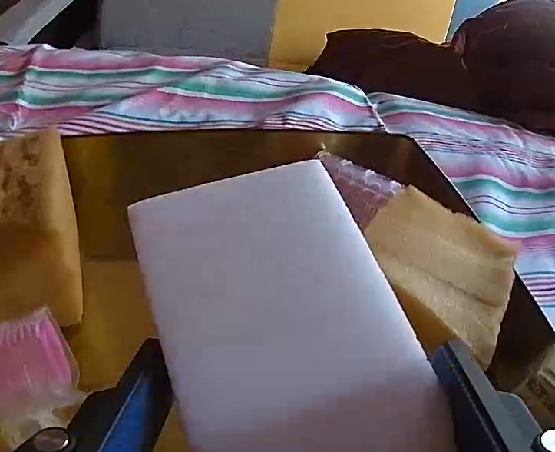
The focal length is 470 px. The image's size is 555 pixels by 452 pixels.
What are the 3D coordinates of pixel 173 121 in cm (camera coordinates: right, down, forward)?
(-8.4, -8.4, 36.7)

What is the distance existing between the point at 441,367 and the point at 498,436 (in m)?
0.029

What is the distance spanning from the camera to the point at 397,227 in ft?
0.694

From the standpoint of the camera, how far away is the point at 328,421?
9.5 cm

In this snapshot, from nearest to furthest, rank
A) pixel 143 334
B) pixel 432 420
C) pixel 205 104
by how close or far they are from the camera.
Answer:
pixel 432 420 → pixel 143 334 → pixel 205 104

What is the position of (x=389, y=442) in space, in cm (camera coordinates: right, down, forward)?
(2.4, 4.7, 9.3)

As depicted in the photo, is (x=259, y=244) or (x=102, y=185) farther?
(x=102, y=185)

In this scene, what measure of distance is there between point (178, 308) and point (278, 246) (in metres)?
0.030

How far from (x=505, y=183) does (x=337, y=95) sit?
0.582 feet

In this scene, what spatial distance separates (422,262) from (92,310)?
164 mm

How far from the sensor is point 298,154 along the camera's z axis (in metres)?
0.302

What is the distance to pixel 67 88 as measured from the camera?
0.389 metres

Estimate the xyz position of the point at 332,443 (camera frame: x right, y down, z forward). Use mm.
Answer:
(11, 46, 92)

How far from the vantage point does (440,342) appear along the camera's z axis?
174 millimetres

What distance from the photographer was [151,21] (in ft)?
2.956

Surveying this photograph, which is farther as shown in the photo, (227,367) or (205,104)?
(205,104)

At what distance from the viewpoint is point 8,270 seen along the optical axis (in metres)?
0.179

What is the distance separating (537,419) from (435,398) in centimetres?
8.7

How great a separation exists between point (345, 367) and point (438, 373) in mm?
24

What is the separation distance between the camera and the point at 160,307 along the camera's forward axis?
109mm

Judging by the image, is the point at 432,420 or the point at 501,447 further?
the point at 432,420

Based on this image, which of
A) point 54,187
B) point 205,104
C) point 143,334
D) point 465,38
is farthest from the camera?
point 465,38

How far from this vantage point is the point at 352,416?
95mm
